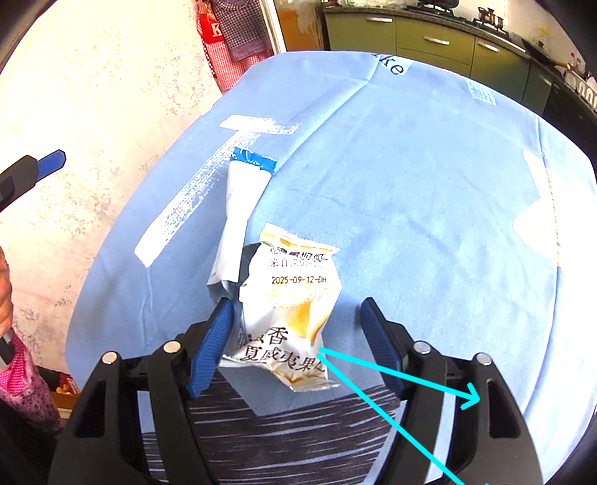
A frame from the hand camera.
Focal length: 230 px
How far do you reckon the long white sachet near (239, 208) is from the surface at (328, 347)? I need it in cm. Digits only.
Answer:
9.6
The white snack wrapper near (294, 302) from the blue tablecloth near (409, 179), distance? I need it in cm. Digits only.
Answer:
13.0
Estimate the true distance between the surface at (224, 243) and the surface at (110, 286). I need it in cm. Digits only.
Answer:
15.6
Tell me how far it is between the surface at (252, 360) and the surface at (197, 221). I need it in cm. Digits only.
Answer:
12.7
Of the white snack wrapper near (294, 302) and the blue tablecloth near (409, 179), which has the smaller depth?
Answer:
white snack wrapper
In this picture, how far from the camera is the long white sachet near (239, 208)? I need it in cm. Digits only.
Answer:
13.5
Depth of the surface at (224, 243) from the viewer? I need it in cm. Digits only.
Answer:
12.1
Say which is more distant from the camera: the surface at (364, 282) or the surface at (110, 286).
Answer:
surface at (110, 286)
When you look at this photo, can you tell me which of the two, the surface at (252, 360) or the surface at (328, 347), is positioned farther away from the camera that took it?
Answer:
surface at (328, 347)
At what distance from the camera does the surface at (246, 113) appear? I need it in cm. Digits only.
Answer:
25.4
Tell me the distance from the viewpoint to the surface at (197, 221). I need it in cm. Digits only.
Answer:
17.9
